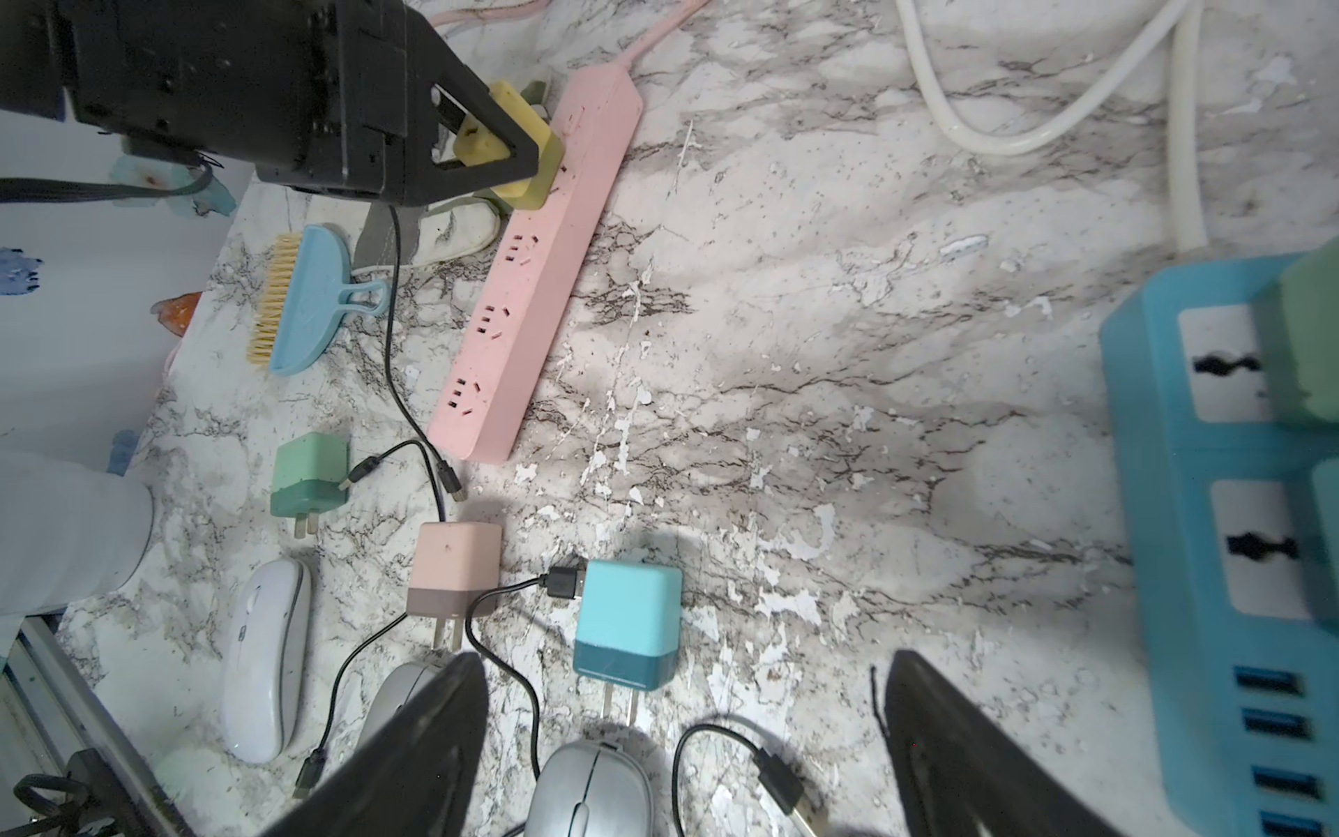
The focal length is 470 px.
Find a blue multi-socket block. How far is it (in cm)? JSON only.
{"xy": [1218, 508], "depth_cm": 13.6}
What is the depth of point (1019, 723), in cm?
16.2
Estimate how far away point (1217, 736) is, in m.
0.126
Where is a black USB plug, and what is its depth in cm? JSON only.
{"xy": [562, 583], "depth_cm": 23.0}
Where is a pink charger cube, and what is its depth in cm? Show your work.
Location: (452, 572)
Endpoints: (410, 580), (495, 588)
Size in the image = sqrt((495 - 410)**2 + (588 - 580)**2) = 85 px
Real size ~ 4.4 cm
Distance = focal length * real size / size in the image = 470 * 4.4 / 85 = 24.3 cm
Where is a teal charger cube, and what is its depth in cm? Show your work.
Location: (628, 616)
Endpoints: (579, 618), (679, 632)
Size in the image = sqrt((679 - 579)**2 + (632 - 618)**2) = 101 px
Real size ~ 4.3 cm
Distance = focal length * real size / size in the image = 470 * 4.3 / 101 = 20.0 cm
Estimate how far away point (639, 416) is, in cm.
24.6
